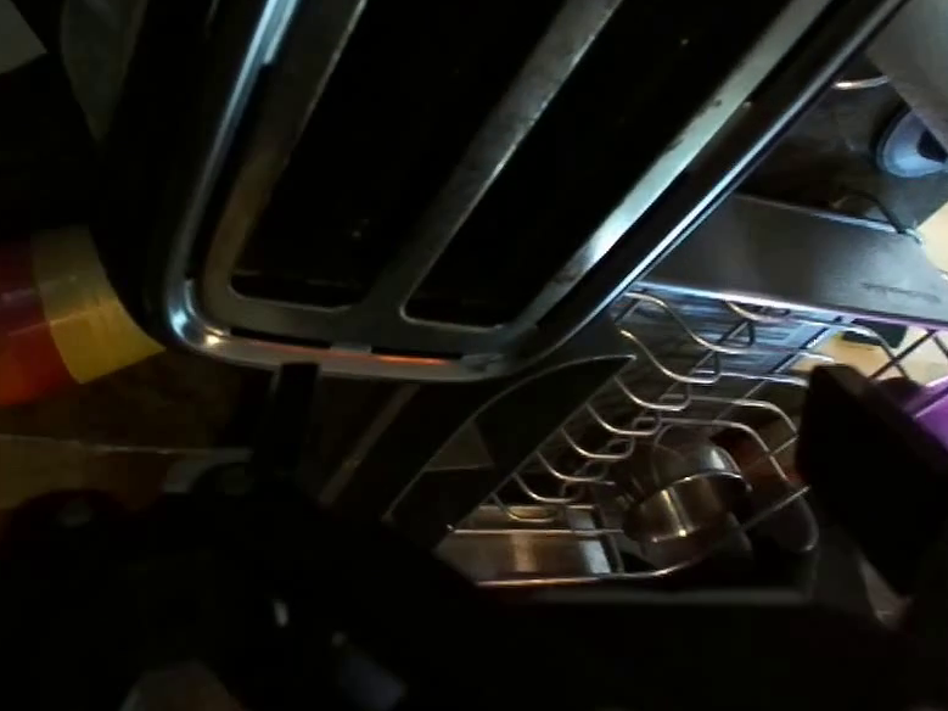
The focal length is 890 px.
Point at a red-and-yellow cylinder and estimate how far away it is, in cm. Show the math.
Location: (45, 320)
Edges: (27, 238), (75, 384)
Size in pixels = √((75 - 27)² + (384 - 238)²) = 154 px
Physical size ≈ 7.5 cm
Distance from the camera = focal length · physical size / size in pixels = 890 · 7.5 / 154 = 43.3 cm
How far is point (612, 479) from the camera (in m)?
0.606
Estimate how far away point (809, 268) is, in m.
0.426
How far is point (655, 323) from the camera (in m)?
0.481
